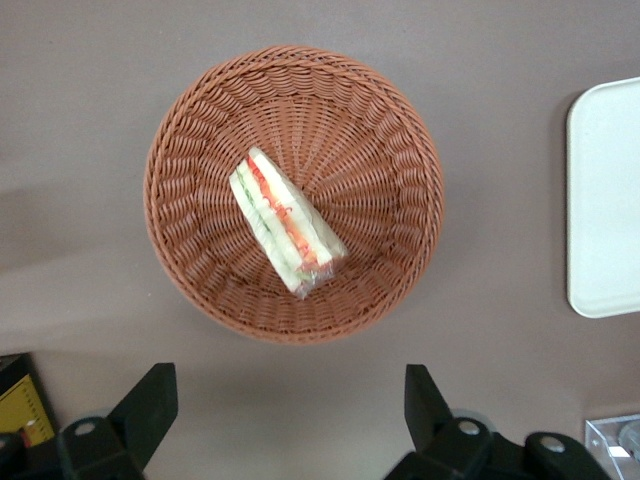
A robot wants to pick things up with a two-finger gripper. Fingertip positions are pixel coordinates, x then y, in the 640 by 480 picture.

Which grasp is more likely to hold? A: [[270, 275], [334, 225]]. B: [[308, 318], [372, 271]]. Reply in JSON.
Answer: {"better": "A", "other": "misses"}

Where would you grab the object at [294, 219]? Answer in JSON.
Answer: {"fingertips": [[262, 268], [328, 211]]}

